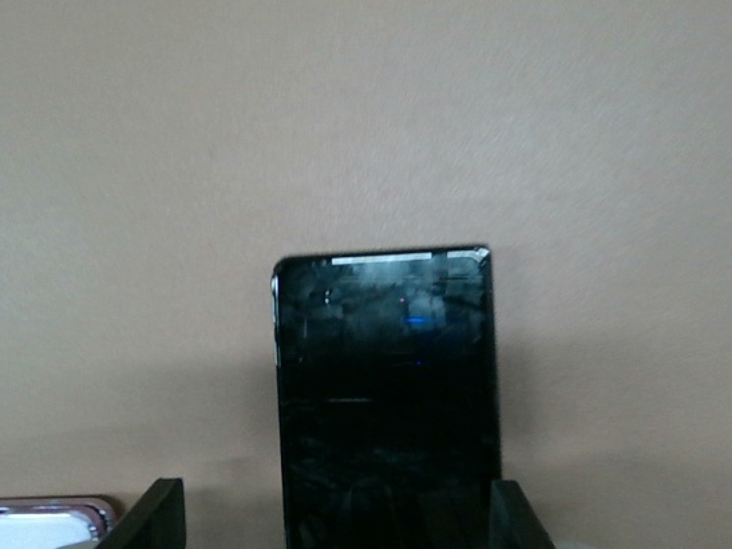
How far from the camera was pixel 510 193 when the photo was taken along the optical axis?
17.3cm

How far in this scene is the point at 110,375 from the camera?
0.186 m

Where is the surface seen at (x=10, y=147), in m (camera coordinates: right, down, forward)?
(-0.130, -0.046, 0.191)

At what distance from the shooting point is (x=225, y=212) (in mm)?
183

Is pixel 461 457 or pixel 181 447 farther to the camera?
pixel 181 447

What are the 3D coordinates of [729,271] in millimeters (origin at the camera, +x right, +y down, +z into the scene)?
(118, -1, 166)

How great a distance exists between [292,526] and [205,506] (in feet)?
0.125

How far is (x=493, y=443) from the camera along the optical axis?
16.0 centimetres

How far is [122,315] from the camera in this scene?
186mm

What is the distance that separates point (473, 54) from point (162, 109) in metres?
0.109

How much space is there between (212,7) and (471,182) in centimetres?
10.9

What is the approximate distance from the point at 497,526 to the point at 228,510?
0.317 feet

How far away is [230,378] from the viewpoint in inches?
7.16

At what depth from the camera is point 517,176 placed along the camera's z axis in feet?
0.569

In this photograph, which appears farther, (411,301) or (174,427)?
(174,427)

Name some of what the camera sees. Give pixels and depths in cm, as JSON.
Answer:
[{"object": "slab", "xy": [386, 410], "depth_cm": 16.2}, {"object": "pale lilac-white phone", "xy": [19, 530], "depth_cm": 17.2}]

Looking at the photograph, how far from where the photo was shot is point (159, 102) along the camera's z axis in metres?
0.186
